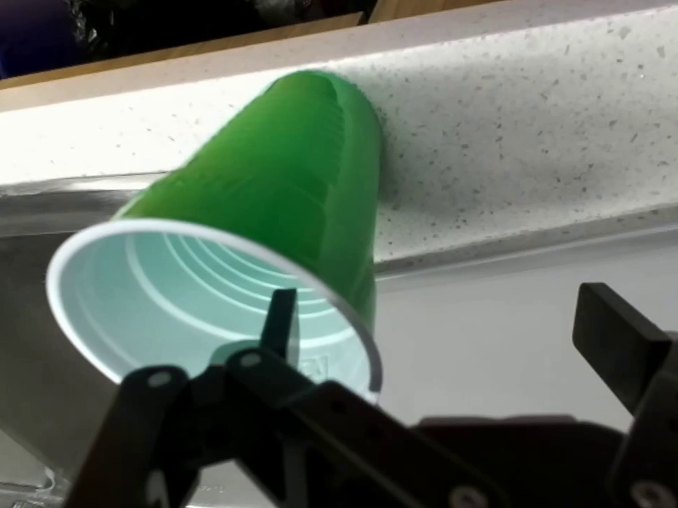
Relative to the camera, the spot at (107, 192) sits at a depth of 11 inches.
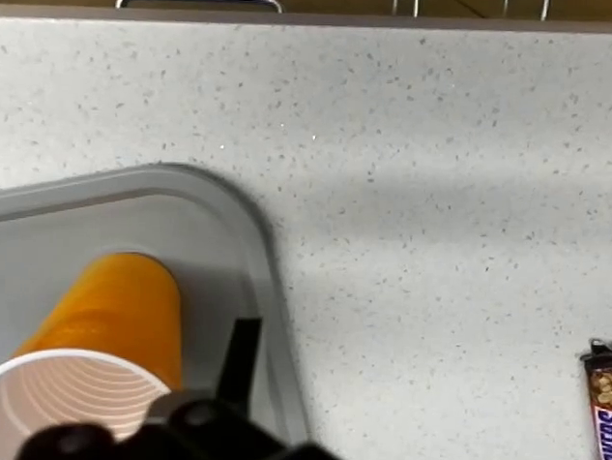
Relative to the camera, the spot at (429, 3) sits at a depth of 48 inches.
